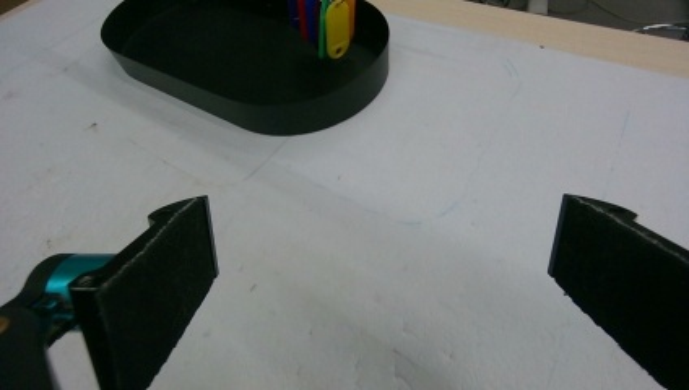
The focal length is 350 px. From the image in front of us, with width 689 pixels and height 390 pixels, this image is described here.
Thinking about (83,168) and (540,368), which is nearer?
(540,368)

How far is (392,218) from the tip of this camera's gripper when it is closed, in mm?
105

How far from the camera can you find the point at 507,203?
0.212 metres

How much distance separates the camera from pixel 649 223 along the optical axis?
194 mm

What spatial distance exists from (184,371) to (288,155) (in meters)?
0.147

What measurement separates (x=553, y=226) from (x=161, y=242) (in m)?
0.204

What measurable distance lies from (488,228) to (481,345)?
6.6 cm

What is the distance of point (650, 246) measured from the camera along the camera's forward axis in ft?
0.222

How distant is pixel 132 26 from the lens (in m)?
0.373

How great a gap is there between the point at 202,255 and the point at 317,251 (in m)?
0.127

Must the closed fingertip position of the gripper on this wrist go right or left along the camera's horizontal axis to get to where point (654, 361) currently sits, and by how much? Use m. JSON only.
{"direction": "right", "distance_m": 0.052}

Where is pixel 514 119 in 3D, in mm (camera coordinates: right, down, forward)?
(121, -54, 249)

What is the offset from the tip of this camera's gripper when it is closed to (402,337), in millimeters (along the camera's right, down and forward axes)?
(21, 63, 64)

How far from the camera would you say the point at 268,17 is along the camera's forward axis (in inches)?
14.27

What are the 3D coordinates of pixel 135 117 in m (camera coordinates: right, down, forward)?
(-0.177, -0.067, 0.299)

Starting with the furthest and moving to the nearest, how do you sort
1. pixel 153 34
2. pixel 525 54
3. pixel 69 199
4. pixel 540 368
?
pixel 153 34 > pixel 525 54 > pixel 69 199 > pixel 540 368

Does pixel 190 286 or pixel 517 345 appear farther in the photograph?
pixel 517 345

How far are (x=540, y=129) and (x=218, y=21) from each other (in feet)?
1.077

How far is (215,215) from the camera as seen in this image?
0.763 feet

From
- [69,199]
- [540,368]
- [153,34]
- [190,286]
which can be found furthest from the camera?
[153,34]

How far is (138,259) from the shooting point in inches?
2.48

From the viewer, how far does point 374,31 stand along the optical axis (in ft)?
1.001

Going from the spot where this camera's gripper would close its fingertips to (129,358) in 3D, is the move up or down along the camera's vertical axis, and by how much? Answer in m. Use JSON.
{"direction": "down", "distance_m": 0.019}

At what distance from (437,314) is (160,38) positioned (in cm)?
37.9

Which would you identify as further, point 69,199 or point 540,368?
point 69,199

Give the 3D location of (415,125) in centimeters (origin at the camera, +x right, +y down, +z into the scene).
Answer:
(5.2, -5.1, 25.7)

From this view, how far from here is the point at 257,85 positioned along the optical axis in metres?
0.304
